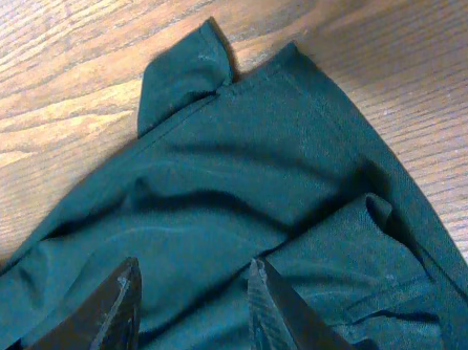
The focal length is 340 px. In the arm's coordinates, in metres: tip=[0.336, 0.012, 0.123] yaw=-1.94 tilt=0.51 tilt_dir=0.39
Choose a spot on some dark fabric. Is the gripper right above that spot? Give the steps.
Dark fabric: pixel (259, 173)
Going straight down, the gripper lands at: (270, 203)
Offset right in the image ≈ -0.007 m
Offset up in the image ≈ 0.019 m
Image right, in the arm's axes = (cos(yaw), sin(yaw)) = (cos(-1.94), sin(-1.94)) = (-0.361, -0.933)
Image up, in the arm's axes = (-sin(yaw), cos(yaw)) = (0.933, -0.361)
Move = offset right · image right + offset up · image up = -0.007 · (-0.361, -0.933) + 0.019 · (0.933, -0.361) = (0.020, 0.000) m
Target = tip + move = (0.336, 0.012) + (0.020, 0.000) = (0.356, 0.012) m
Length of the move = √(0.020² + 0.000²) = 0.02000 m
Lined up (within 0.02 m)? 0.02000 ≥ 0.02, so no
